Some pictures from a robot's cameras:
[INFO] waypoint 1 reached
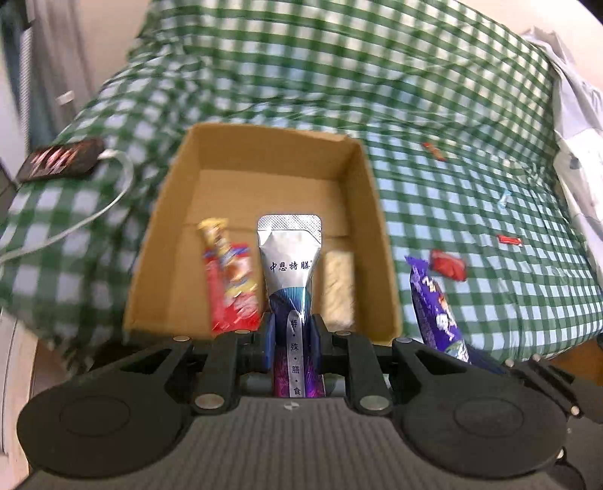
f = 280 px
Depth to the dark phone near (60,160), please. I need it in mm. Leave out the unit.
278

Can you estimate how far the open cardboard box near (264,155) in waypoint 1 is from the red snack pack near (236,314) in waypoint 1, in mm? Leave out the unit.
275

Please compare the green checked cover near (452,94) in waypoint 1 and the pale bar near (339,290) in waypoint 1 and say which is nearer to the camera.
pale bar

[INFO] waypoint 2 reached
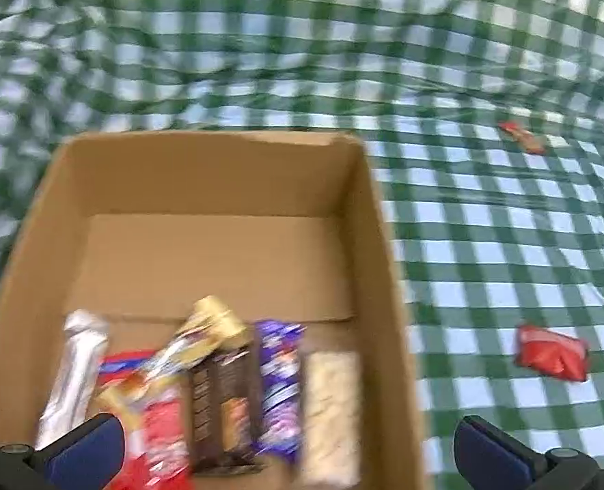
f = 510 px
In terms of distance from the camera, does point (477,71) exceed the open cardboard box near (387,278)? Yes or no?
Yes

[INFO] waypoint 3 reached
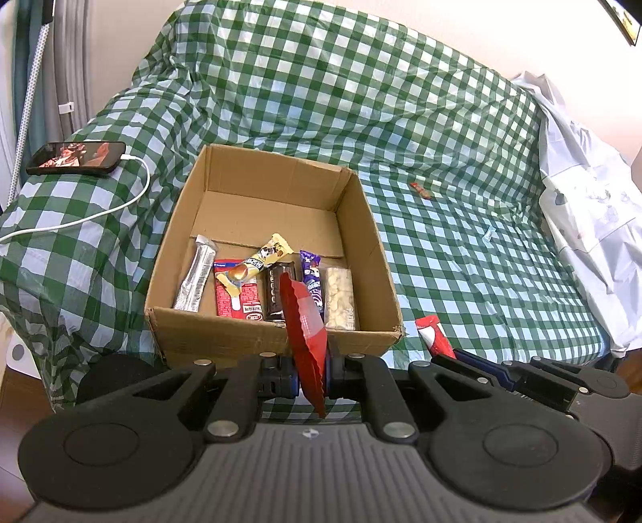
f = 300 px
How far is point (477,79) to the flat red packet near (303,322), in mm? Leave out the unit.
970

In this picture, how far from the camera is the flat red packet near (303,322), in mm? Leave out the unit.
108

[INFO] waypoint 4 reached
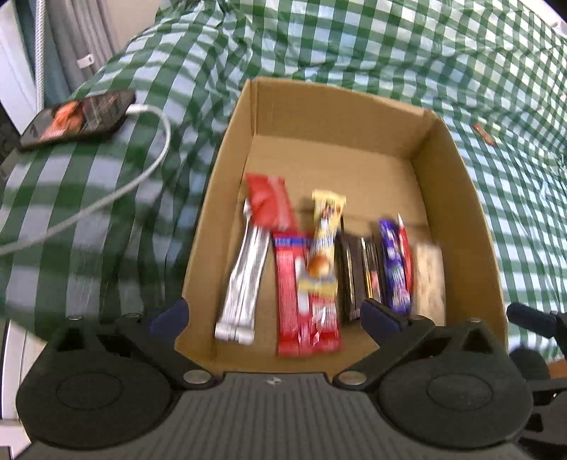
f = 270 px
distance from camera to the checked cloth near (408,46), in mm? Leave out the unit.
427

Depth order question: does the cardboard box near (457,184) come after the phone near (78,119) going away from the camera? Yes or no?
Yes

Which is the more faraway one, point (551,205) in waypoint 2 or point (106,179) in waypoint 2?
point (551,205) in waypoint 2

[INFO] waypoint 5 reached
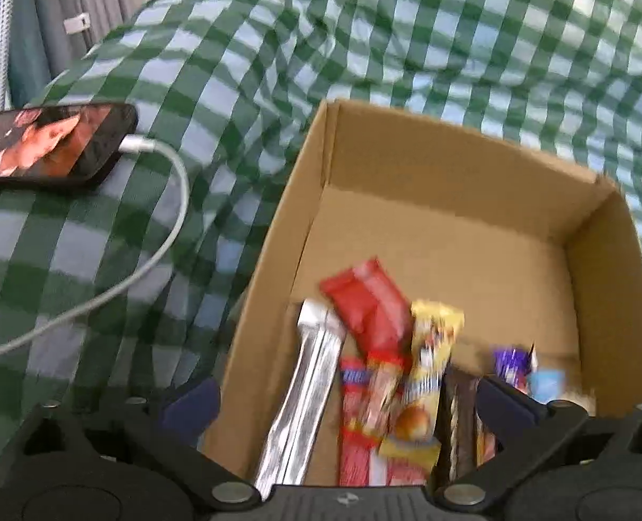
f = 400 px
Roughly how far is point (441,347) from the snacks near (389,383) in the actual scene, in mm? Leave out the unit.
44

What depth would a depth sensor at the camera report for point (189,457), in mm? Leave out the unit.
68

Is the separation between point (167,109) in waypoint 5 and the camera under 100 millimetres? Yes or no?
No

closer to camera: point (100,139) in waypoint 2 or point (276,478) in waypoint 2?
point (276,478) in waypoint 2

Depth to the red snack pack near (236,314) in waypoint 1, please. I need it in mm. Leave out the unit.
343

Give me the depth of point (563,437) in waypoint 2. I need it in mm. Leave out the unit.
389

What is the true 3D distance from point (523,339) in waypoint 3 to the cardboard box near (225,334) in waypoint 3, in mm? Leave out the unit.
616

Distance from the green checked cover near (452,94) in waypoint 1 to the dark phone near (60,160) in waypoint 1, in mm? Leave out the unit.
884

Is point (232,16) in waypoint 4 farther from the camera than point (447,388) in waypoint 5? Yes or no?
Yes

